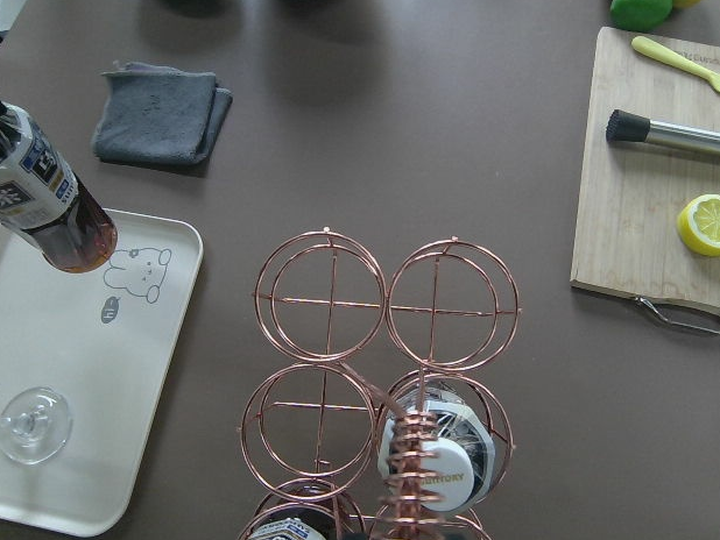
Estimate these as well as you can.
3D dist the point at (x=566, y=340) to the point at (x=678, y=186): 20.9 cm
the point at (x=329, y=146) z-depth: 60.9 cm
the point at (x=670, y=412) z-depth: 50.1 cm
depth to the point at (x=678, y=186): 56.6 cm
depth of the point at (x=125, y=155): 59.8 cm
